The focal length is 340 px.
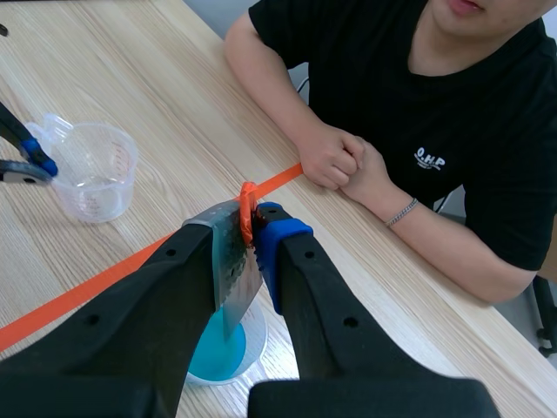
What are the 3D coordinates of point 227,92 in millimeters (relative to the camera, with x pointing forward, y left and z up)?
(616, 101, 207)

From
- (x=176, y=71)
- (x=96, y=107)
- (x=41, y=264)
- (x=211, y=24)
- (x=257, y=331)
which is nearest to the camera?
(x=257, y=331)

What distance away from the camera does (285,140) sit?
602mm

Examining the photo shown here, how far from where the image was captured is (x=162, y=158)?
48.9 cm

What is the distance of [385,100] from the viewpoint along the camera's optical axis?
556 mm

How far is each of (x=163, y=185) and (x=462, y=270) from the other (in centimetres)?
46.8

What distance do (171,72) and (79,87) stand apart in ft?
0.50

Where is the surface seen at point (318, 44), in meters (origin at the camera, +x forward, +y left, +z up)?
(0.586, -0.060, 0.281)

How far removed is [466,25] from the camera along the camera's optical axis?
0.41m

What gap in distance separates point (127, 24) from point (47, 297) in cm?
51.1

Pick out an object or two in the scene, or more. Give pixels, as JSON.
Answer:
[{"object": "empty clear cup", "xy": [91, 170]}]

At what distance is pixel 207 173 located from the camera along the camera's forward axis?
50.3cm

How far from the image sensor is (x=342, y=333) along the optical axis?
0.210 feet

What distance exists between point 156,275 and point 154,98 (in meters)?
0.54

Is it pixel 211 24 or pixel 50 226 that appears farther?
pixel 211 24

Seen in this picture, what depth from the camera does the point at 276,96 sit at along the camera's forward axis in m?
0.59

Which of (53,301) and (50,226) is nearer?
(53,301)

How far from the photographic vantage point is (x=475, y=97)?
0.48 meters
